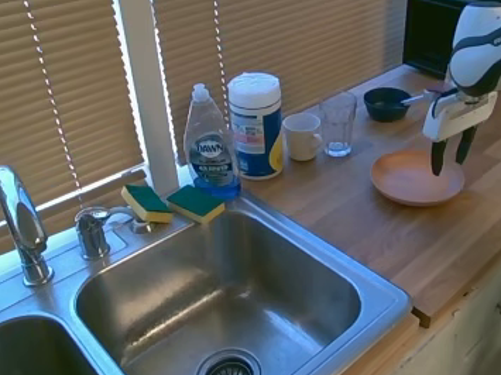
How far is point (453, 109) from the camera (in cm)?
106.5
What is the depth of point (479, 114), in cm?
114.5
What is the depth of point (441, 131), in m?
1.07
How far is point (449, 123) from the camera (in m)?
1.08
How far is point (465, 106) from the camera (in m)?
1.09
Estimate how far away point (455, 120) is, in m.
1.09
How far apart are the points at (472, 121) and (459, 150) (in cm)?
8.8
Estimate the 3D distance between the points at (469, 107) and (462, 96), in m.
0.06
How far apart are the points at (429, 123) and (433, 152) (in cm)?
9.2
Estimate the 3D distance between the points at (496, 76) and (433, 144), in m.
0.25
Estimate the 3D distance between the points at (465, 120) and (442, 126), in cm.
7.8
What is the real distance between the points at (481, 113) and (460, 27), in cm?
20.9
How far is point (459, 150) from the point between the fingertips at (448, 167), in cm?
4.7
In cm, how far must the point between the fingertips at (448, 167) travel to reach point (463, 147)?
5.4
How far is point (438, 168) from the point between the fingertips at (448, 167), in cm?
5.4
